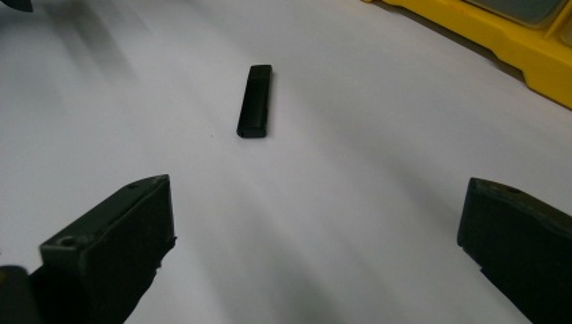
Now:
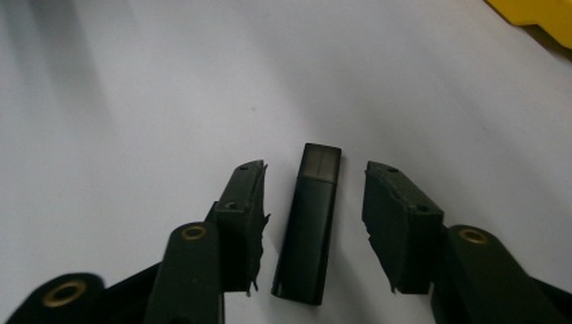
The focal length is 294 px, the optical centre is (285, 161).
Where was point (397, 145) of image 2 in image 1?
[305, 63]
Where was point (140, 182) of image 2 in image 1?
[156, 102]
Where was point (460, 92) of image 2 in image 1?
[340, 36]
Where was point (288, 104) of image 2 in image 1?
[241, 55]
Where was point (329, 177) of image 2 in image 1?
[264, 77]
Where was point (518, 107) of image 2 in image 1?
[372, 39]
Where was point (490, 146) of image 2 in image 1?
[357, 57]
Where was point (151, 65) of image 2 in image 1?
[158, 49]
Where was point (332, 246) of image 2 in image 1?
[271, 111]
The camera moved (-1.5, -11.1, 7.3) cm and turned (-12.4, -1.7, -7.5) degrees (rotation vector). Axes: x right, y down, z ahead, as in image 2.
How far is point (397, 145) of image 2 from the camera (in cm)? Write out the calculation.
Match in image 1: (305, 63)
Lens distortion: small
Without the rotation = (305, 63) rotated by (12.4, 1.7, 7.5) degrees = (335, -10)
Disparity in y = -10 - 145 = -155 px
Pixels from centre = -10 - 161 = -171 px
Depth = (focal length × move down - pixels from centre × move ahead) / disparity = (294 × (-11.1) - (-171) × 7.3) / (-155) = (-3263.4 - (-1248.3)) / (-155) = -2015.1 / (-155) = 13.0 cm
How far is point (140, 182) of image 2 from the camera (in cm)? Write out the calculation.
Match in image 1: (156, 102)
Lens distortion: small
Without the rotation = (156, 102) rotated by (12.4, 1.7, 7.5) degrees = (170, 16)
Disparity in y = 16 - 182 = -166 px
Pixels from centre = 16 - 161 = -145 px
Depth = (focal length × move down - pixels from centre × move ahead) / disparity = (294 × (-11.1) - (-145) × 7.3) / (-166) = (-3263.4 - (-1058.5)) / (-166) = -2204.9 / (-166) = 13.3 cm
